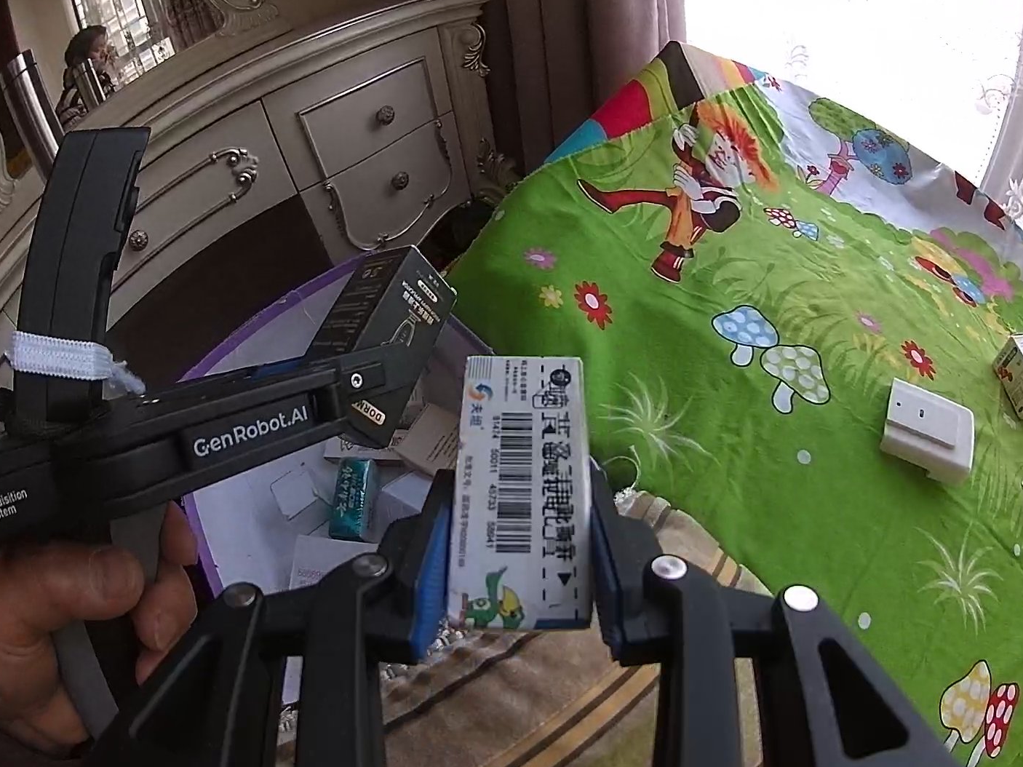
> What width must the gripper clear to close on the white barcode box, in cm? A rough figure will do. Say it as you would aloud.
three centimetres
